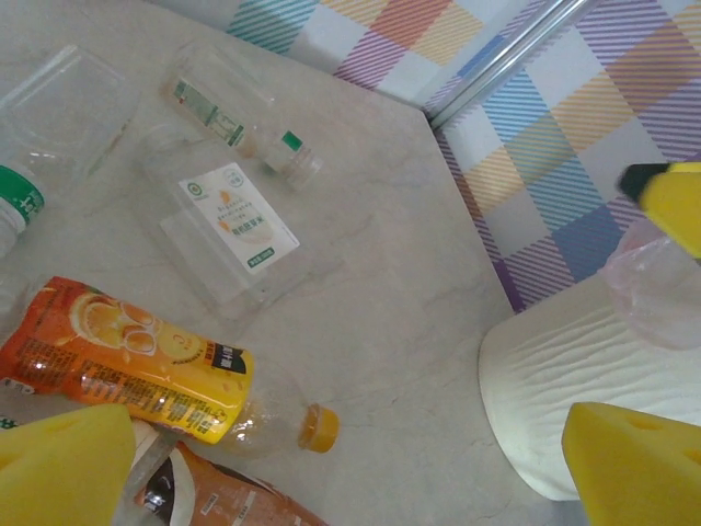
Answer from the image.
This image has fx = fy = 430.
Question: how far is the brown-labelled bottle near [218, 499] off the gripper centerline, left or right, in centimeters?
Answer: Left: 7.0 centimeters

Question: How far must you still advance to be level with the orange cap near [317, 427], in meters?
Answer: 0.146 meters

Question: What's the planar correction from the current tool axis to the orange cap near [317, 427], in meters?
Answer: Left: 0.019 meters, down: 0.156 meters

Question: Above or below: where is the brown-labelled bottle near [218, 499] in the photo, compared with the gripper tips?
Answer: Below

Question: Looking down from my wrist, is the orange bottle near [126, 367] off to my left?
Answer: Yep

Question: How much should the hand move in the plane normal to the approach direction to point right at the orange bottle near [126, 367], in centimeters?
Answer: Left: 11.5 centimeters, down: 7.5 centimeters

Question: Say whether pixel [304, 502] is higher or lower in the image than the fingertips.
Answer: Lower

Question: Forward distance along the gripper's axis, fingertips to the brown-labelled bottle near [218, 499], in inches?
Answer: 3.4 inches

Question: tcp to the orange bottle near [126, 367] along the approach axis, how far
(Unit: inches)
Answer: 4.4 inches

